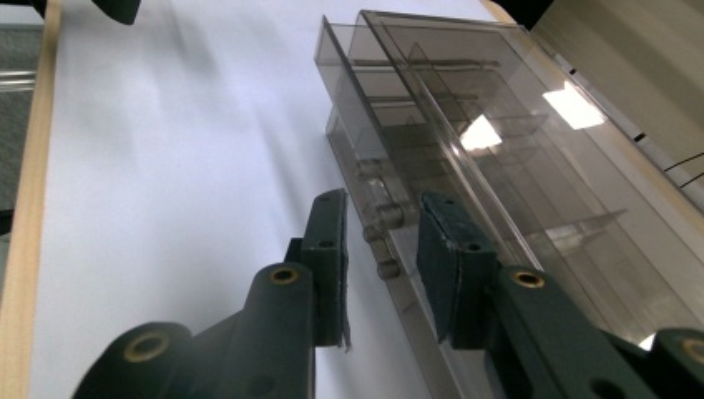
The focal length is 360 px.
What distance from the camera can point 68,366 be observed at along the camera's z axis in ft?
0.55

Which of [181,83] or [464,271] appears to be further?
[181,83]

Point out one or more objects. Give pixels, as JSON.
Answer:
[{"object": "small drawer handle", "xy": [382, 241]}]

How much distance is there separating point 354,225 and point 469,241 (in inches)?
6.84

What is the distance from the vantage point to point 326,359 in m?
0.20

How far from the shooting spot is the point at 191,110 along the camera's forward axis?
10.84 inches

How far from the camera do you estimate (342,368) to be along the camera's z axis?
196 millimetres

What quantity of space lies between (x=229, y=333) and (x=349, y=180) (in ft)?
0.67

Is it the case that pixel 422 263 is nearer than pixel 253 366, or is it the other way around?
pixel 253 366

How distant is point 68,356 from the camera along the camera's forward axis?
0.558 feet

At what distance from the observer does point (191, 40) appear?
322 mm

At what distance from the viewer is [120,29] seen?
1.013 feet

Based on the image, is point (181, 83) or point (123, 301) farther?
point (181, 83)

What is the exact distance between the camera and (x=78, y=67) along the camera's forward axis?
273mm

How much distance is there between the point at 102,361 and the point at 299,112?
26.7 centimetres

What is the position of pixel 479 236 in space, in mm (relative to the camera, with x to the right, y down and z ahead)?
(28, 8, 80)

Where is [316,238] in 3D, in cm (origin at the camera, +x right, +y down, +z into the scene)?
(-0.8, 0.9, 8.0)

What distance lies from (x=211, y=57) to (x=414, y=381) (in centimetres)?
29.8
